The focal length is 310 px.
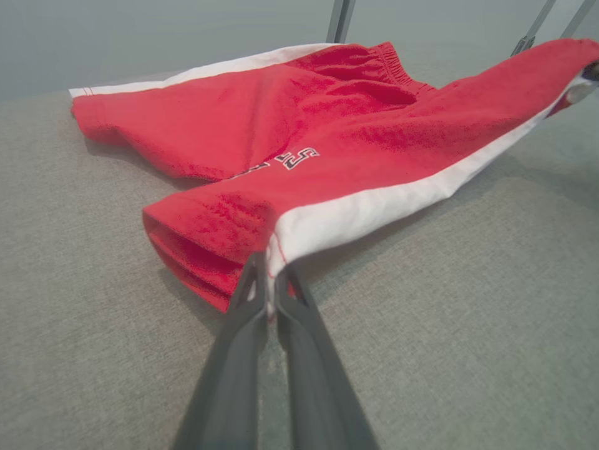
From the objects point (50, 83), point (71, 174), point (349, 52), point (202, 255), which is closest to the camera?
point (202, 255)

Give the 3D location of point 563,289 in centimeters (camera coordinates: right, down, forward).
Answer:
(17.0, 4.1, 20.1)

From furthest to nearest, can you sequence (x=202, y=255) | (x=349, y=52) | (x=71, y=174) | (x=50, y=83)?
(x=50, y=83) > (x=349, y=52) > (x=71, y=174) > (x=202, y=255)

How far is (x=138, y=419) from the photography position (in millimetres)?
108

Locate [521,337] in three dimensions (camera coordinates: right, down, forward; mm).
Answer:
(123, 62, 170)

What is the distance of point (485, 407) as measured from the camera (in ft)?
0.468

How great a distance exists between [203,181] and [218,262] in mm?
76

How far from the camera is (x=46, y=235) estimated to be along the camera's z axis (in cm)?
14.9

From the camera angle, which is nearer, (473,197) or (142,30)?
(473,197)

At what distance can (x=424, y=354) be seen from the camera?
0.151 metres

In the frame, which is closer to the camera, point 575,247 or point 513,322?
point 513,322

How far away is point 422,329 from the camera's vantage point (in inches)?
6.24

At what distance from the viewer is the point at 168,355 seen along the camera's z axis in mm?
124

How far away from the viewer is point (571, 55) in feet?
0.690

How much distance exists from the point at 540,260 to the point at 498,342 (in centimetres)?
8.3

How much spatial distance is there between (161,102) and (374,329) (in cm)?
21.5

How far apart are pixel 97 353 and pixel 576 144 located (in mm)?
490

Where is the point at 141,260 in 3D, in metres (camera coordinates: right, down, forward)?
(-0.081, 0.018, 0.150)

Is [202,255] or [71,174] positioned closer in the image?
[202,255]

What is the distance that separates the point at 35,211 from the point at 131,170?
59 millimetres

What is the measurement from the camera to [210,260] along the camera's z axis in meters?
0.133

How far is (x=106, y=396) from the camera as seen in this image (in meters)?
0.110
